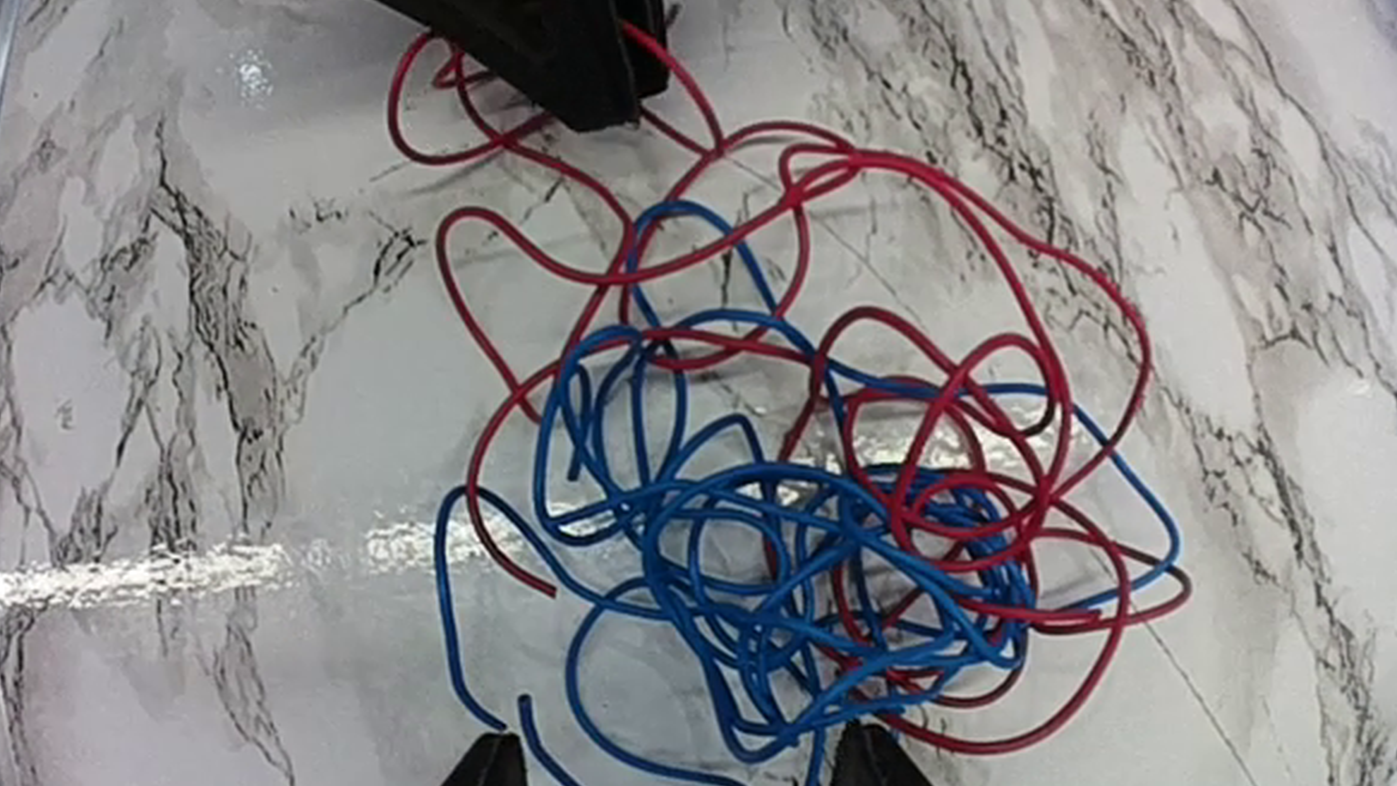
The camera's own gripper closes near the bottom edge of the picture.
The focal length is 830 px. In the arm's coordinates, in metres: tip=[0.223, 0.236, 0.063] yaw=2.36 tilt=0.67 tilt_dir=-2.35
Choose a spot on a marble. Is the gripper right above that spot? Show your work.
Marble: at (1117, 1)
Where the gripper would land: (683, 691)
Offset right in the image ≈ 0.112 m
Offset up in the image ≈ 0.154 m
Image right, in the arm's axes = (cos(yaw), sin(yaw)) = (cos(2.36), sin(2.36)) = (-0.710, 0.704)
Image up, in the arm's axes = (-sin(yaw), cos(yaw)) = (-0.704, -0.710)
Move = offset right × image right + offset up × image up = 0.112 × (-0.710, 0.704) + 0.154 × (-0.704, -0.710) = (-0.188, -0.030) m
Goal = tip + move = (0.223, 0.236) + (-0.188, -0.030) = (0.035, 0.206) m
Distance to move = √((-0.188)² + (-0.030)²) = 0.190 m
Lined up (within 0.02 m)? 0.190 ≥ 0.02, so no
